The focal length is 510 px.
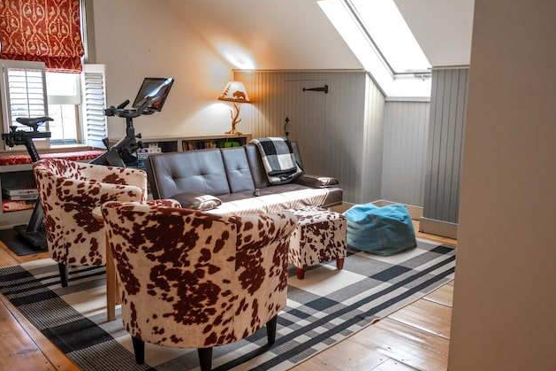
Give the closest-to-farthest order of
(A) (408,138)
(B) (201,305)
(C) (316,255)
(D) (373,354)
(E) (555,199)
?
(E) (555,199) < (B) (201,305) < (D) (373,354) < (C) (316,255) < (A) (408,138)

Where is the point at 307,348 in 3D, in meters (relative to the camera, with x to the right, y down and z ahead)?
(0.16, 0.87, 2.72)

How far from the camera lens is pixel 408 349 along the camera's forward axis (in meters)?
2.72

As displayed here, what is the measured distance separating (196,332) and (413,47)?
4099 millimetres

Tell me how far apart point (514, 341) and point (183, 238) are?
4.25 feet

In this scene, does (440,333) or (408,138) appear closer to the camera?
(440,333)

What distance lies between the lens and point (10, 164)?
488cm

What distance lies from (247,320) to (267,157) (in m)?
2.96

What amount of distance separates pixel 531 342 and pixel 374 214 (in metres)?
2.67

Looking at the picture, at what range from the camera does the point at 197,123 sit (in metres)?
6.66

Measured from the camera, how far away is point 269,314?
8.33ft

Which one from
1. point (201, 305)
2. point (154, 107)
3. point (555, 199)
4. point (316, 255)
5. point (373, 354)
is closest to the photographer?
point (555, 199)

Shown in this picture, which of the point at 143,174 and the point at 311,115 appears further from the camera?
the point at 311,115

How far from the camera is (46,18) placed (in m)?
5.29

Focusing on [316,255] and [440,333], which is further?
[316,255]

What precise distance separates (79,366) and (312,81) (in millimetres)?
4277

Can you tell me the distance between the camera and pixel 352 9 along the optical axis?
16.2 feet

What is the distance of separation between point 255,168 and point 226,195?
1.86 ft

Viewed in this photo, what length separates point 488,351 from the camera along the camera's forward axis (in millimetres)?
1791

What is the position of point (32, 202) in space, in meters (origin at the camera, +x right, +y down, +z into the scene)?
(-2.44, 0.17, 5.05)

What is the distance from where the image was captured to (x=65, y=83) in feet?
18.5

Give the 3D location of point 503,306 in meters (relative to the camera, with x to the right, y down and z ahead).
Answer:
(0.77, 0.41, 1.74)

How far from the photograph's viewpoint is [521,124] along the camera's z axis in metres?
1.63
